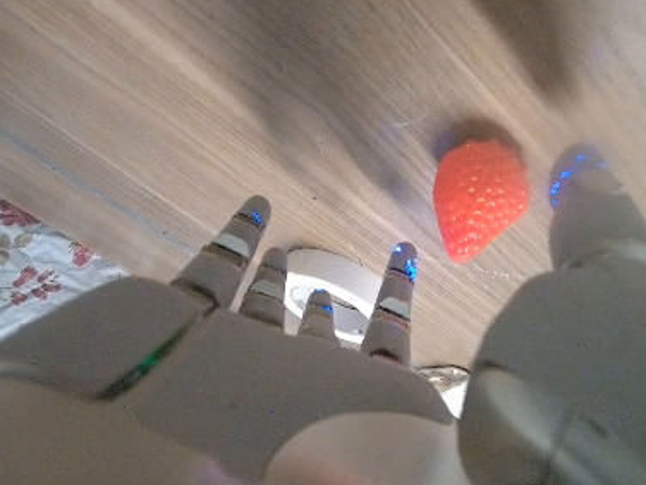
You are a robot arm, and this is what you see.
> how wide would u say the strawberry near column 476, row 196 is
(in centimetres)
4.0 cm
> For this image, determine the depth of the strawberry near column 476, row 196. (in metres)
0.149 m
